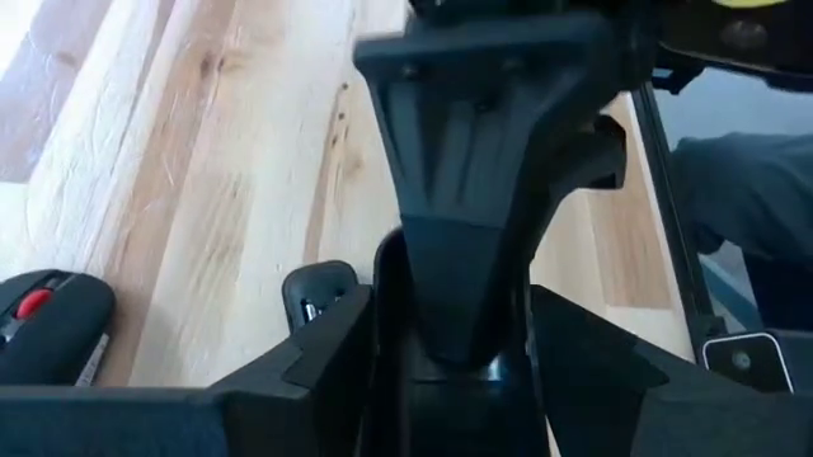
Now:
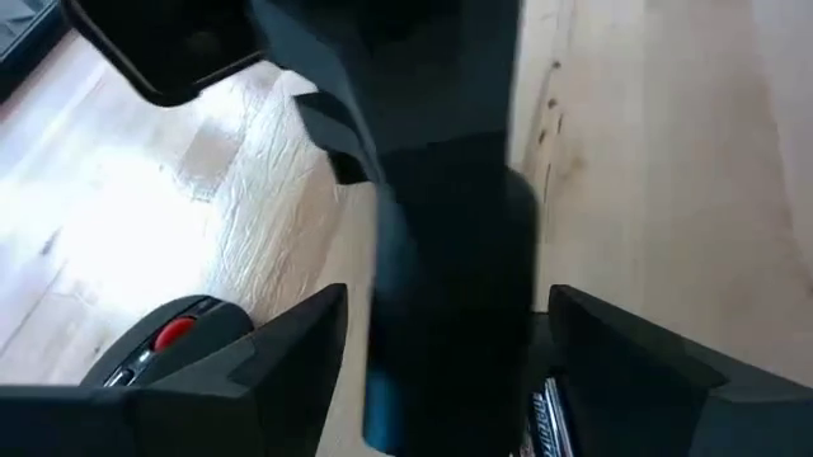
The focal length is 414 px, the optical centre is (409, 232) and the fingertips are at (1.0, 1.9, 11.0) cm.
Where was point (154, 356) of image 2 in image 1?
[20, 324]
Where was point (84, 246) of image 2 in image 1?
out of view
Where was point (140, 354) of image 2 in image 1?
[6, 322]
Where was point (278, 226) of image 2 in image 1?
[116, 206]
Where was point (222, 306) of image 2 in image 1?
[76, 278]
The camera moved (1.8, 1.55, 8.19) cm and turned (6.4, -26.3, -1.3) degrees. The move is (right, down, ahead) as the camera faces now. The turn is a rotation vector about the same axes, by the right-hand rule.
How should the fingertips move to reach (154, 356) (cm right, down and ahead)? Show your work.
In image 1: (20, 324)
Lens distortion: small
Without the rotation = (20, 324) rotated by (-6.4, 26.3, 1.3) degrees = (276, 341)
Disparity in x = 276 − 154 = 122 px
Pixels from centre = 276 − 409 = -133 px
Depth = (focal length × move right − pixels from centre × move ahead) ÷ disparity = (414 × 1.8 − (-133) × 8.19) ÷ 122 = (745.2 − (-1089.27)) ÷ 122 = 1834.47 ÷ 122 = 15.0 cm
Right of the camera = (x − centre x) × depth ÷ focal length = (154 − 409) × 15.0 ÷ 414 = -9.2 cm
Down from the camera = (y − centre y) × depth ÷ focal length = (356 − 232) × 15.0 ÷ 414 = 4.5 cm
Offset = (right, down, depth) − fingertips = (-9.2, 4.5, 15.0) − (1.0, 1.9, 11.0) = (-10.2, 2.6, 4.0) cm
Between the fingers? no
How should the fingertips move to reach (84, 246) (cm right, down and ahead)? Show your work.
In image 1: out of view, so can't triangulate
Estimated depth ≈ 24.2 cm
Right of the camera ≈ -19.3 cm
Down from the camera ≈ 0.9 cm
Offset = (right, down, depth) − fingertips = (-19.3, 0.9, 24.2) − (1.0, 1.9, 11.0) = (-20.3, -1.0, 13.2) cm
Between the fingers? no
